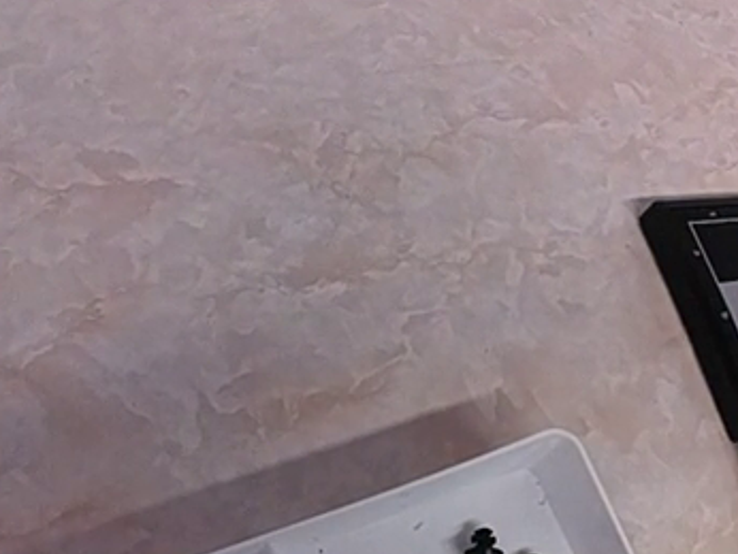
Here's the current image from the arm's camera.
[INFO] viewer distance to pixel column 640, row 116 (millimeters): 373
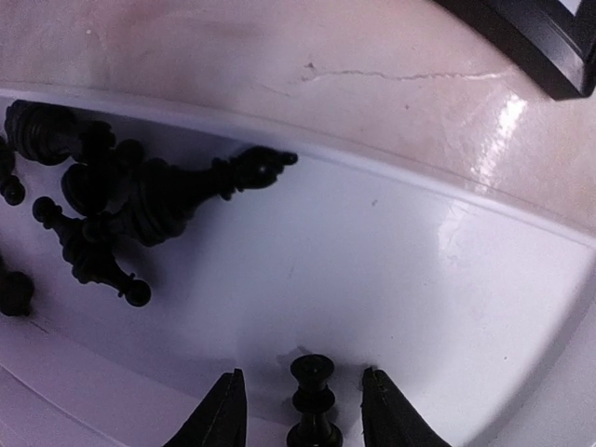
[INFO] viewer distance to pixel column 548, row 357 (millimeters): 85
